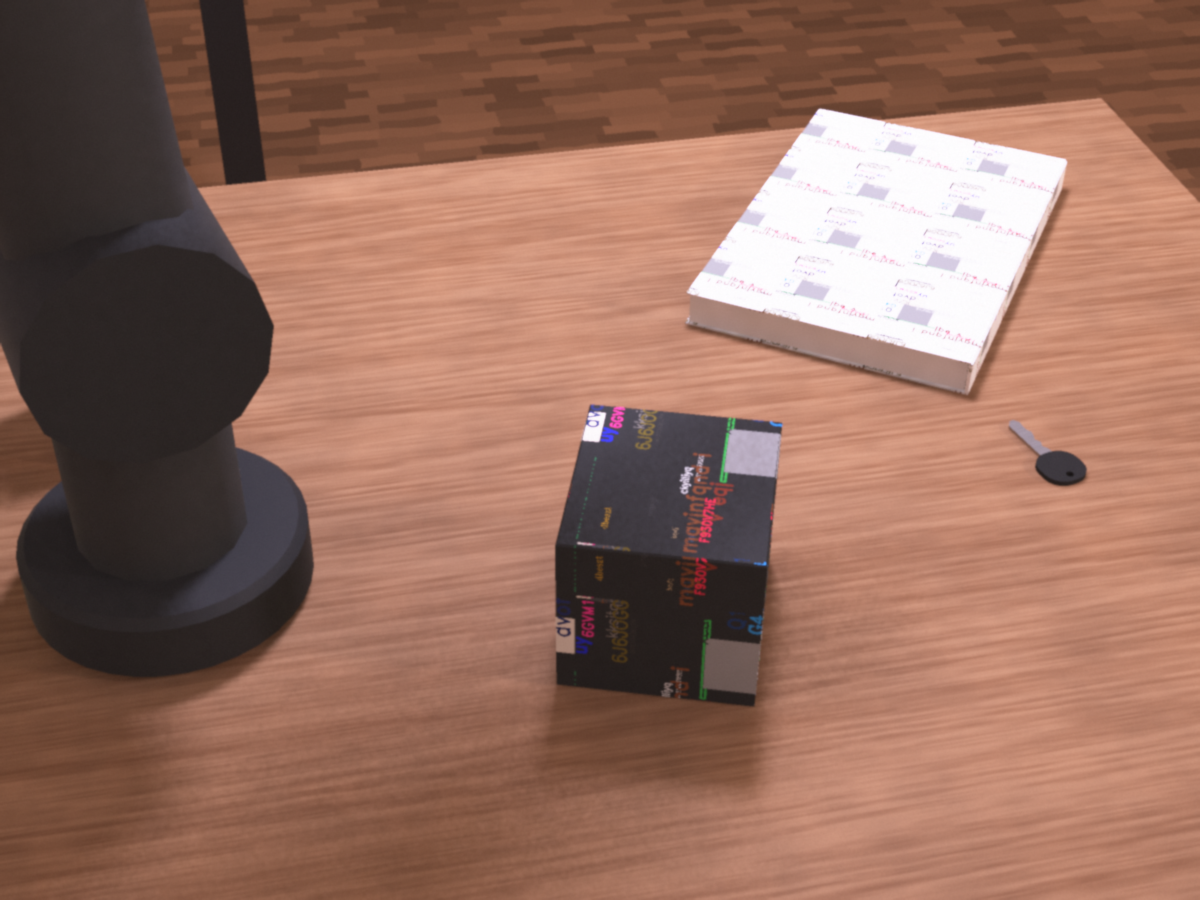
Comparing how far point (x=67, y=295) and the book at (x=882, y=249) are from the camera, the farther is the book at (x=882, y=249).
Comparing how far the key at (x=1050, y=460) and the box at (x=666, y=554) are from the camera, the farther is the key.
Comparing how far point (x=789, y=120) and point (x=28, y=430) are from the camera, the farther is point (x=789, y=120).
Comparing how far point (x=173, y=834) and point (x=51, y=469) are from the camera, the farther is point (x=51, y=469).
